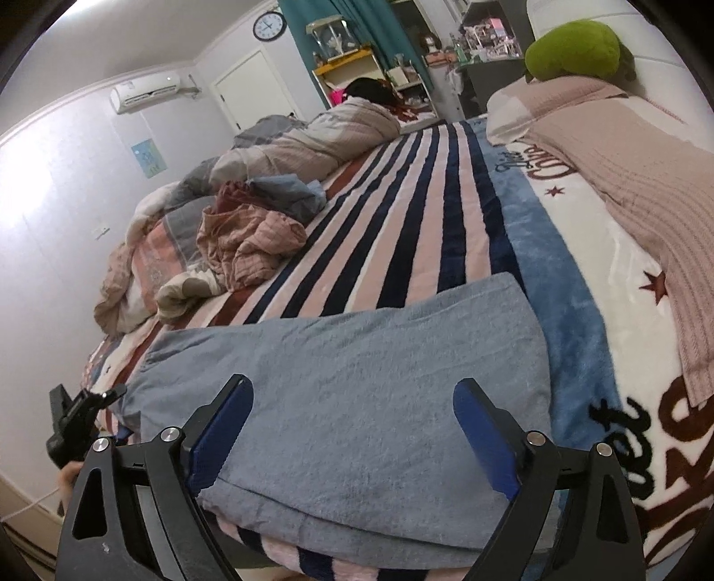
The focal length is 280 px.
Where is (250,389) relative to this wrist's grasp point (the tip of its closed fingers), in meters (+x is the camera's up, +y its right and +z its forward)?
(0.001, -0.043, -0.022)

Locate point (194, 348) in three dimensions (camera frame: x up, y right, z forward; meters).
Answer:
(-0.066, -0.229, 0.358)

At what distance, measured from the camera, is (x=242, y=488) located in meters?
0.166

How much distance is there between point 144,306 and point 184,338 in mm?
379

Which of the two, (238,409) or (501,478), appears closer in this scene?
(501,478)

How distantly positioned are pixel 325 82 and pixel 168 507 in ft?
10.237

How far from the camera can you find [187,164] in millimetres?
2271

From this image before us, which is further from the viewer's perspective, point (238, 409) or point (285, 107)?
point (285, 107)

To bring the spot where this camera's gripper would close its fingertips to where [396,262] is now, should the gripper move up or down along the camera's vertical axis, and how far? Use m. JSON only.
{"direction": "up", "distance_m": 0.091}

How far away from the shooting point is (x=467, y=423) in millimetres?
93

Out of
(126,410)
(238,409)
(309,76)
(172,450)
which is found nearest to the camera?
(172,450)

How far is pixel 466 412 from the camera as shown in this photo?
0.313 feet

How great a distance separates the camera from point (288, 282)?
1.413ft

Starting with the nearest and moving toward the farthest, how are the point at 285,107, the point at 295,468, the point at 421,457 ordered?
the point at 421,457 < the point at 295,468 < the point at 285,107

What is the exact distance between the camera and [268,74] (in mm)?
2232

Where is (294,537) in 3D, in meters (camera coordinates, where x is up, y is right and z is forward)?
(-0.159, -0.037, 0.134)

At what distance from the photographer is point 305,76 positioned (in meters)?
2.210

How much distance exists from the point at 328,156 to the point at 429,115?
50.23 inches

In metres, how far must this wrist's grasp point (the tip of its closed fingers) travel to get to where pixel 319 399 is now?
0.097

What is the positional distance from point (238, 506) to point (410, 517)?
134 millimetres

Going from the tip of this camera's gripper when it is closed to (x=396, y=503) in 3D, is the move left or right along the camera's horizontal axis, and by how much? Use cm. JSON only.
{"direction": "right", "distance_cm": 2.5}

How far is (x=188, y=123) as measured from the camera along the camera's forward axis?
2.213 m

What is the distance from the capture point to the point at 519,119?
48.8 cm

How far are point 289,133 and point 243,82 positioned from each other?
2.761m

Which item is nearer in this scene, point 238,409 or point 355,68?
point 238,409

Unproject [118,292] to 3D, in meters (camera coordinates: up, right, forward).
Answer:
(0.034, -0.685, 0.599)

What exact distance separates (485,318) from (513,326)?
2.4cm
